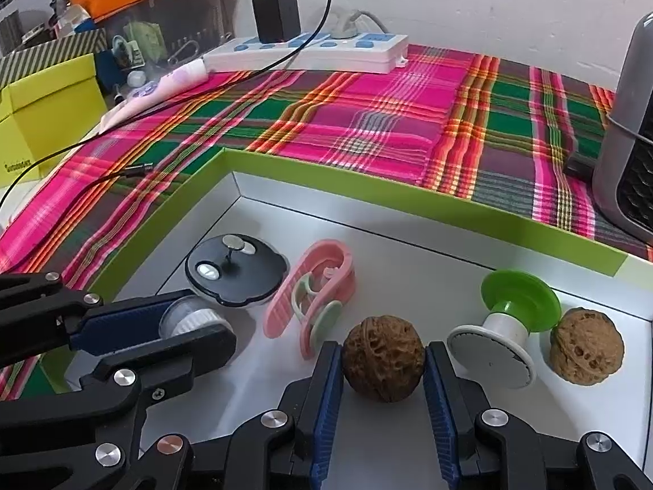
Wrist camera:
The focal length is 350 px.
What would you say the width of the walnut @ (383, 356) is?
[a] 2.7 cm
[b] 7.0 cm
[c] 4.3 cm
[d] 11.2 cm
[a] 2.7 cm
